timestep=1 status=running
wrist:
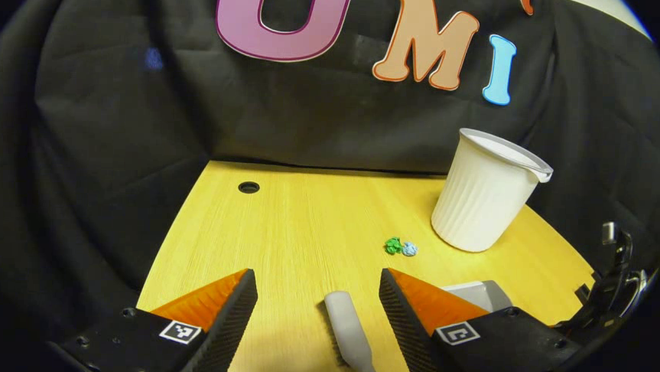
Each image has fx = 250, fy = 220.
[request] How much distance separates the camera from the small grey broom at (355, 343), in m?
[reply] 0.22
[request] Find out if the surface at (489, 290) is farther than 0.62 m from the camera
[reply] no
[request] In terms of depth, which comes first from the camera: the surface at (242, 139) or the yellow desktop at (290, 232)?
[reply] yellow desktop at (290, 232)
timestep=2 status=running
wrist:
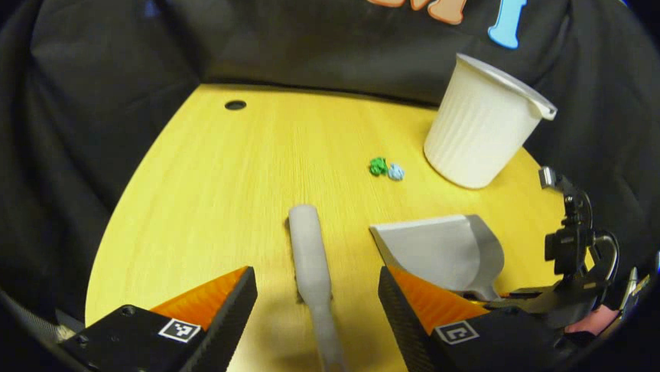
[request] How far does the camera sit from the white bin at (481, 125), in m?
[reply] 0.35
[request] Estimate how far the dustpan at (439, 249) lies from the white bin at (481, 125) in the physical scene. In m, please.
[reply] 0.24
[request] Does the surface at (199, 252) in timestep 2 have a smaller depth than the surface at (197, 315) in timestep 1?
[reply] no
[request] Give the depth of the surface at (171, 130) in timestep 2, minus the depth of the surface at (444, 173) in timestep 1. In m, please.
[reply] -0.38
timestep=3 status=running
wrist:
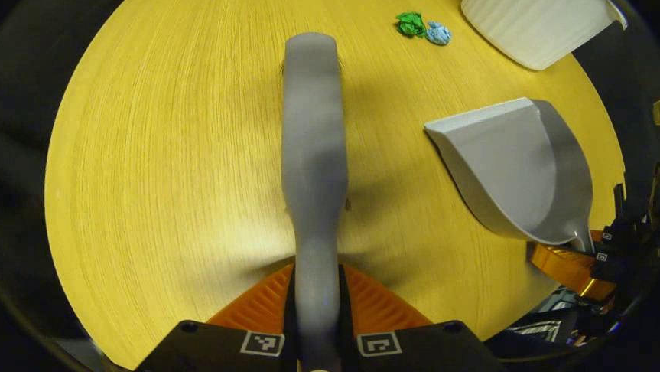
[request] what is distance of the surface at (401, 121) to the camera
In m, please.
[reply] 0.18
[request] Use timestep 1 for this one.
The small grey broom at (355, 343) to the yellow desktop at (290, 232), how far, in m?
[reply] 0.27
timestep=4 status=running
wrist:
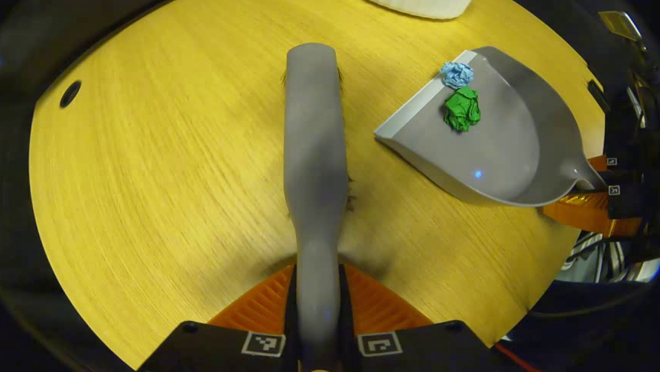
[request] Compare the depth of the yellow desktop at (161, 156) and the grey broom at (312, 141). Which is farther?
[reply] yellow desktop
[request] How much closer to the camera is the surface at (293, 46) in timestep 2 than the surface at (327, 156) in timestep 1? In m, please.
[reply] 0.16
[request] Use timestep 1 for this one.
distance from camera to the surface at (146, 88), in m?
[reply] 0.38
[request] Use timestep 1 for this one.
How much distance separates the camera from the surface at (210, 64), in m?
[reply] 0.42
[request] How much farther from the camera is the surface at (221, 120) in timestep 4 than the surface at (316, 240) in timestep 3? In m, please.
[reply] 0.06
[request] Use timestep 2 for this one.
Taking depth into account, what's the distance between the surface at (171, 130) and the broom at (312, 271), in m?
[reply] 0.41
